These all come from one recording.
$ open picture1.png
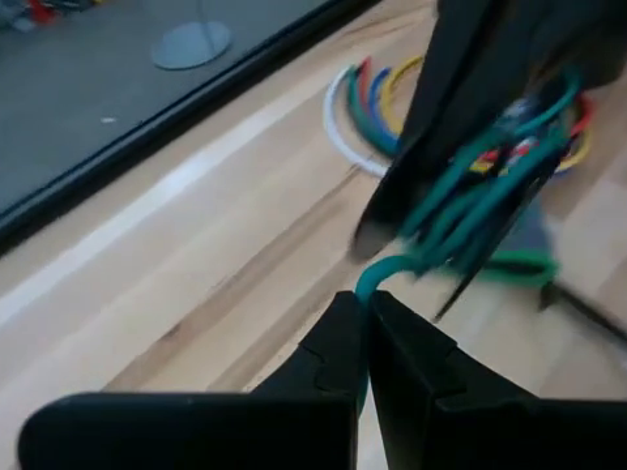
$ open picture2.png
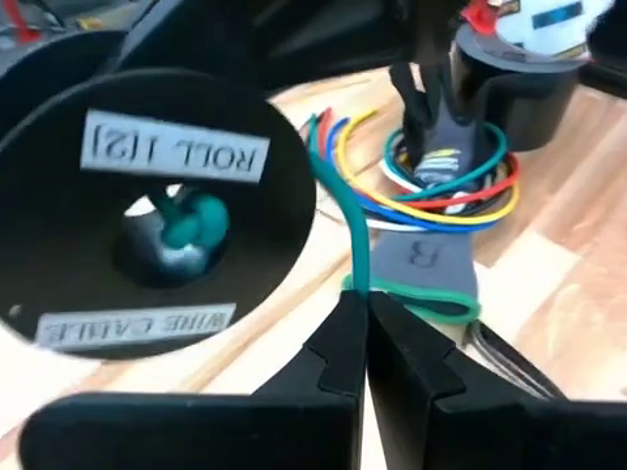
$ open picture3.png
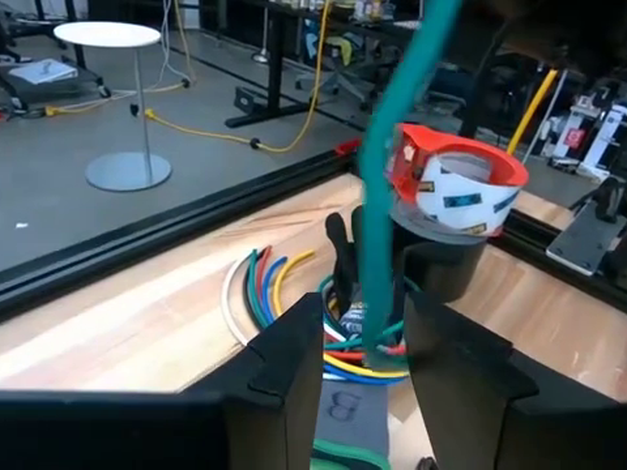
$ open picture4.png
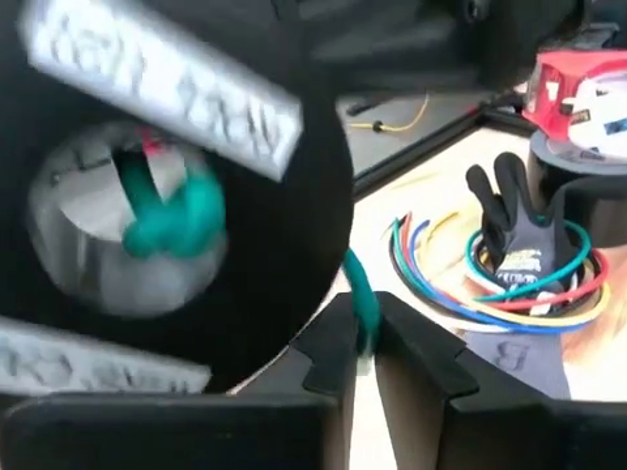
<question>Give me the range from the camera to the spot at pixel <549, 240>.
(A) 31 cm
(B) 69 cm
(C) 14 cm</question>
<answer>A</answer>
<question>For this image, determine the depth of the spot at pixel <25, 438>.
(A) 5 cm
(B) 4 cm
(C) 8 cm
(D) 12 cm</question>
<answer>B</answer>
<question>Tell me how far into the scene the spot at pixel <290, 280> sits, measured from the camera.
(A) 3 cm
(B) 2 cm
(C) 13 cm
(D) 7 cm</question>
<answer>D</answer>
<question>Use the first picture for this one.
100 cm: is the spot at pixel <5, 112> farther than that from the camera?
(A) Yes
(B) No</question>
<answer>A</answer>
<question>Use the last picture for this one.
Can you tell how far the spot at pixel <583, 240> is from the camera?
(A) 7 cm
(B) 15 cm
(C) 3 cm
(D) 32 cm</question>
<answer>D</answer>
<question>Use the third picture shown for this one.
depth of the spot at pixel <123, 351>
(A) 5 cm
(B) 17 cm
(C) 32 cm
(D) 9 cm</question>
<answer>C</answer>
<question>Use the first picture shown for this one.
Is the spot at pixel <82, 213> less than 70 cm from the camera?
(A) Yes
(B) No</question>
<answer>A</answer>
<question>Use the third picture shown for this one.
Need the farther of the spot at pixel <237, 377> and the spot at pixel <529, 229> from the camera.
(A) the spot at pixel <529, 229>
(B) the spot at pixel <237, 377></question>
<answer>A</answer>
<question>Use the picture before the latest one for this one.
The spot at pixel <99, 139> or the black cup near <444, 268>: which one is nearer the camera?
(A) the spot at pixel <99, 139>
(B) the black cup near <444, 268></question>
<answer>B</answer>
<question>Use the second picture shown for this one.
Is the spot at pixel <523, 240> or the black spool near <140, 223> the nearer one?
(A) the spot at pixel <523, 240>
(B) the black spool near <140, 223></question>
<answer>B</answer>
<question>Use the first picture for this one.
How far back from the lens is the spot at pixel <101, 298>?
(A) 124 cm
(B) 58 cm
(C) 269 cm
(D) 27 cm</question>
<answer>D</answer>
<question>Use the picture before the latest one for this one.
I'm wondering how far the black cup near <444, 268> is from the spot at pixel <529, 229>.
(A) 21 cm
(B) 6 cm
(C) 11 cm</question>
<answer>A</answer>
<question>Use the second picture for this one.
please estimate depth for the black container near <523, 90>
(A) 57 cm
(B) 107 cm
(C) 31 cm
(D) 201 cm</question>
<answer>C</answer>
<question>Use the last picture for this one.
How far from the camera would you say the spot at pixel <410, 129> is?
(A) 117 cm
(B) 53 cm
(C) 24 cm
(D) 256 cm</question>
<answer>D</answer>
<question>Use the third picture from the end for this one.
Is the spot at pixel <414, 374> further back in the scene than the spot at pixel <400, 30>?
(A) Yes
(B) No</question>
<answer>B</answer>
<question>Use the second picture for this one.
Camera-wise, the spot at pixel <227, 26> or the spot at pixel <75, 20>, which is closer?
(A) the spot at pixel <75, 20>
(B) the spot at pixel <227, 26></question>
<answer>B</answer>
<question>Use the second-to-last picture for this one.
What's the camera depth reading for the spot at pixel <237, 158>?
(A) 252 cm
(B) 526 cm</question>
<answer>A</answer>
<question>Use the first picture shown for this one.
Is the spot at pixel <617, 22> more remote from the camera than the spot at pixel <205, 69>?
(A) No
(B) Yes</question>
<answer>A</answer>
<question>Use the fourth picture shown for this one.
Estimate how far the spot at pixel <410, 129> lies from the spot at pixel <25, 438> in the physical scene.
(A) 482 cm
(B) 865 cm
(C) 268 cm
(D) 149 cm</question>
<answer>C</answer>
